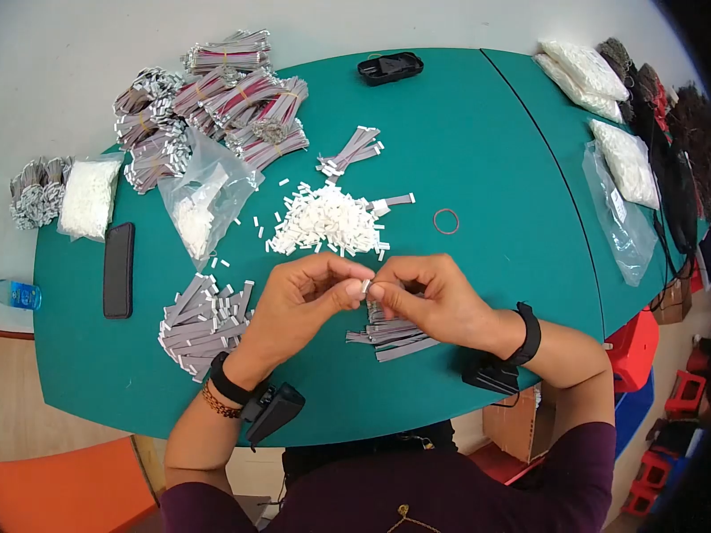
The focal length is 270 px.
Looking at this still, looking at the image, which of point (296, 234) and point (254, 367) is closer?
point (254, 367)

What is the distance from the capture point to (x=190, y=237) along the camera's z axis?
31.7cm

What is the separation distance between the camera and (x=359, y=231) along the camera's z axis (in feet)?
1.053

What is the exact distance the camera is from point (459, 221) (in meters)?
0.329

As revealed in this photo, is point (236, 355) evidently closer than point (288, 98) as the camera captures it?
Yes

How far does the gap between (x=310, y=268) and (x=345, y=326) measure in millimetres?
106

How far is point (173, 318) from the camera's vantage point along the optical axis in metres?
0.284

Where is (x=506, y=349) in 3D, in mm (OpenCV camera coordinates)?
(147, 79, 224)

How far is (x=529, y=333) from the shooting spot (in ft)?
0.724

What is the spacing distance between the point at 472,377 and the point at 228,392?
0.794ft

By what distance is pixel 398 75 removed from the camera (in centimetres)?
36.2

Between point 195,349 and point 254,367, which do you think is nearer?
point 254,367

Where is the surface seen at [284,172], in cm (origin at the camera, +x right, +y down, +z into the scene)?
(-9.5, -12.8, 34.7)

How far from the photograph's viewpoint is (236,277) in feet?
1.056

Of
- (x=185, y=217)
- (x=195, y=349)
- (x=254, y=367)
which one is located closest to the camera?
(x=254, y=367)

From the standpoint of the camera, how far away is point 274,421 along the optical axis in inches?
8.49

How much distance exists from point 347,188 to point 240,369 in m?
0.246

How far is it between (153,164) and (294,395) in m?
0.386

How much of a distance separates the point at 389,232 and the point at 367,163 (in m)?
0.099

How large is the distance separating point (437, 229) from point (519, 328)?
15.8 centimetres

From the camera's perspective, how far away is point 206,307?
11.48 inches

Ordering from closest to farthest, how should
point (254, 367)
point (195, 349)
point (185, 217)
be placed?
point (254, 367) < point (195, 349) < point (185, 217)

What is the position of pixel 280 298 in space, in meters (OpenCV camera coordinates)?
(-0.060, 0.026, 0.215)
